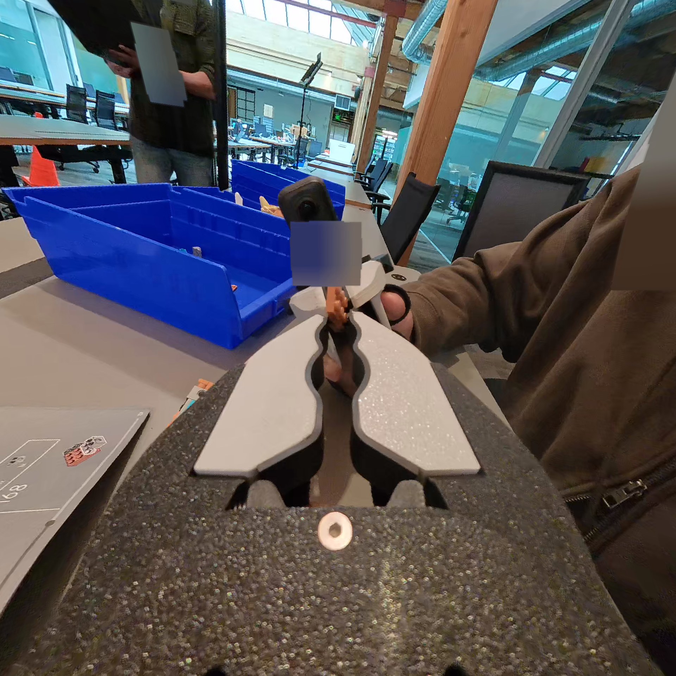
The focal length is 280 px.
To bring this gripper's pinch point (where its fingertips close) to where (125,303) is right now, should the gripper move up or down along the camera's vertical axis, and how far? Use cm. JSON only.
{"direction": "up", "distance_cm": 3.2}

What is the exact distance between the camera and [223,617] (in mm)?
41

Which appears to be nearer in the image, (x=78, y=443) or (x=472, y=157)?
(x=78, y=443)

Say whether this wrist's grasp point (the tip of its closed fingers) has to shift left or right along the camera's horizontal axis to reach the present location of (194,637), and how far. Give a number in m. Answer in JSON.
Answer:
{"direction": "left", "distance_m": 0.019}

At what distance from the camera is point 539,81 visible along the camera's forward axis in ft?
11.07

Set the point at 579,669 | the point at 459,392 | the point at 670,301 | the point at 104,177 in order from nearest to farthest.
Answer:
the point at 579,669 < the point at 459,392 < the point at 670,301 < the point at 104,177

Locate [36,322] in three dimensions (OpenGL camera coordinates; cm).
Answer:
(-31.2, 1.6, -29.4)

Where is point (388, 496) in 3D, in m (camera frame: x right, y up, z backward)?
(0.038, -0.120, -0.215)

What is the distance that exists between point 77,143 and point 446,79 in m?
2.18

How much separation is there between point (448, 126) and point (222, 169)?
116.0 centimetres

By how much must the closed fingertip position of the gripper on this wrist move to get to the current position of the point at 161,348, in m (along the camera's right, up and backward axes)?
(-0.186, -0.021, -0.156)

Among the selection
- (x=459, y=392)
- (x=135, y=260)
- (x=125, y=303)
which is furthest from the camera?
(x=125, y=303)

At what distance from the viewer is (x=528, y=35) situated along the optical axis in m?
2.99

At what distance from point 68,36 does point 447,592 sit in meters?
8.05

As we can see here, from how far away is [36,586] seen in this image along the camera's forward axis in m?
0.14

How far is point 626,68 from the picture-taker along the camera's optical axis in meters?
2.96

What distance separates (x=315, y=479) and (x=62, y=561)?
0.15m

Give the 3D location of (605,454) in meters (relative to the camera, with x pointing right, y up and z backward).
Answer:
(0.221, -0.097, -0.235)

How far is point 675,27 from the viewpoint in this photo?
8.238 ft

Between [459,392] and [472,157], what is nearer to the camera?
[459,392]

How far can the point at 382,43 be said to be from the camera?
438.4 cm

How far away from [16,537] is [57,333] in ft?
0.75

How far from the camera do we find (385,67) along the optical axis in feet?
14.86

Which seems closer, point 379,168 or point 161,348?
point 161,348

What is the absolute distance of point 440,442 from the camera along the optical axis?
0.07 meters

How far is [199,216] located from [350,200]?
146.6 centimetres

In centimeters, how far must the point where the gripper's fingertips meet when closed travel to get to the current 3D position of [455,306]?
25.0
